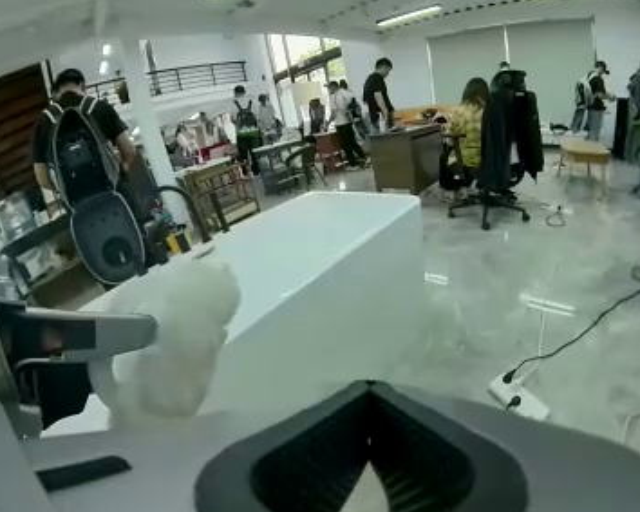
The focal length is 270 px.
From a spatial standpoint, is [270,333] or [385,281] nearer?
[270,333]

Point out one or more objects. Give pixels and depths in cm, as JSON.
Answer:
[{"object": "tub", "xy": [328, 254], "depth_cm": 80.2}]

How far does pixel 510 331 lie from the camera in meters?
0.97

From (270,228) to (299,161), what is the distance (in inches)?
113.28

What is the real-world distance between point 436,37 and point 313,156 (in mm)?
3695

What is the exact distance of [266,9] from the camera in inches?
128.40

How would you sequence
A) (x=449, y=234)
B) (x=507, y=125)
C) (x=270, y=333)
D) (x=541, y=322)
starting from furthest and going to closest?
(x=449, y=234) > (x=507, y=125) > (x=541, y=322) > (x=270, y=333)

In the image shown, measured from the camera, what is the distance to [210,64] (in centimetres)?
603.4

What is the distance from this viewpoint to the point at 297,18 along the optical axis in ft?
12.30

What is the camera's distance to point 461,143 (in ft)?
5.62

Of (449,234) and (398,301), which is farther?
(449,234)

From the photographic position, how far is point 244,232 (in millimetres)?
1194

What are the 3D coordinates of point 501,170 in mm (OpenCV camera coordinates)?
(1174, -567, 1494)

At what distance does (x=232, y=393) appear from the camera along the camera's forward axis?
1.902ft

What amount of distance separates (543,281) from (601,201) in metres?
1.59

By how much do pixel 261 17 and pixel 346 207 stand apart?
423.6 cm

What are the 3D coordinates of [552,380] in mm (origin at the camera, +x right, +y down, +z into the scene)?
(816, 463, 715)

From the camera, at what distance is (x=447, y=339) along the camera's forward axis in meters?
1.06
